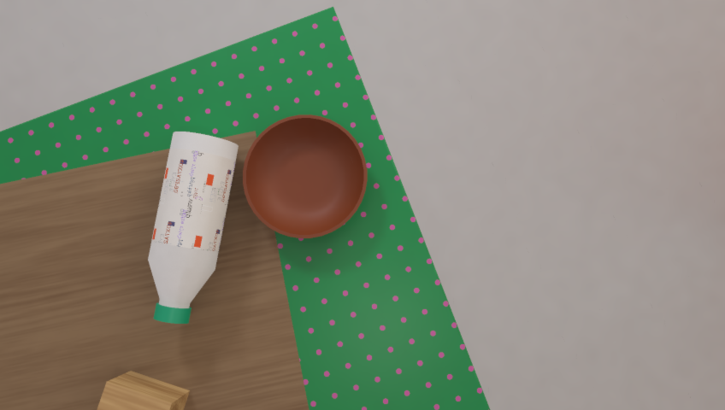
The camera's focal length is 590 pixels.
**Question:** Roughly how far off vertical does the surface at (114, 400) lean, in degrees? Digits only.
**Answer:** 90

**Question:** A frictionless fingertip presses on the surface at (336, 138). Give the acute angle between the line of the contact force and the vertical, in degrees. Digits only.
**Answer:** 48

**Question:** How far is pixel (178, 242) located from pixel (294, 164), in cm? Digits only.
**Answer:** 12.8

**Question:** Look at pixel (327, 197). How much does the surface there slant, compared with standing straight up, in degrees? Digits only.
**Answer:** 89

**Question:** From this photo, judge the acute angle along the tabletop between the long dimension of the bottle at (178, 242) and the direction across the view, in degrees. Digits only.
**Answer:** 80

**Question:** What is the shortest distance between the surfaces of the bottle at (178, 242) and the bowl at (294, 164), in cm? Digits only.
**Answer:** 0.8

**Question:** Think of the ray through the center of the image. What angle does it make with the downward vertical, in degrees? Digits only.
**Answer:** 5

